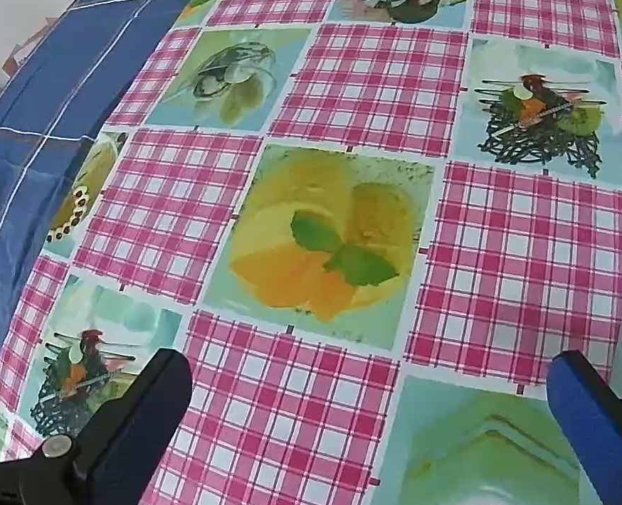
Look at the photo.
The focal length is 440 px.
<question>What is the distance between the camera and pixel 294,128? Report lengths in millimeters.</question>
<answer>291 millimetres from the camera.</answer>
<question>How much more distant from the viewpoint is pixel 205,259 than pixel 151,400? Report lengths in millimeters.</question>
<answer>Pixel 205,259 sits 177 millimetres further back.</answer>
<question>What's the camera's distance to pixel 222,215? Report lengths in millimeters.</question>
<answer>It's roughly 277 millimetres from the lens.</answer>
